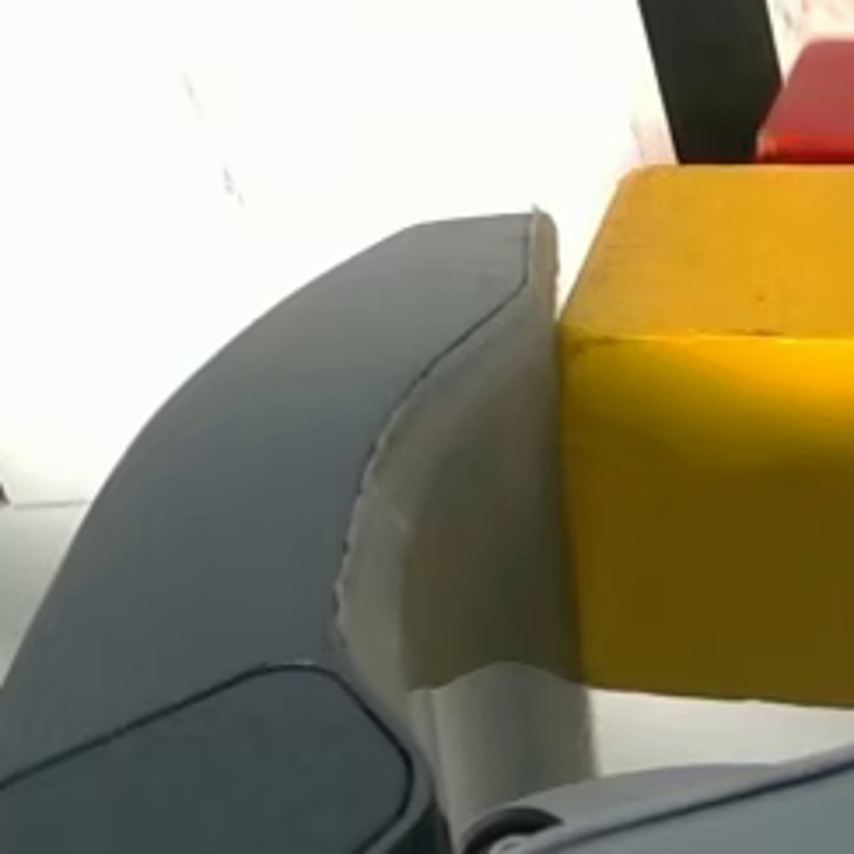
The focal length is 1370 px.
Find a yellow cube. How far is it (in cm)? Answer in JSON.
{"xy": [792, 435], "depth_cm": 11.2}
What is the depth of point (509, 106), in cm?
21.1
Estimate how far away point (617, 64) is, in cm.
20.2
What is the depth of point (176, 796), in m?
0.069
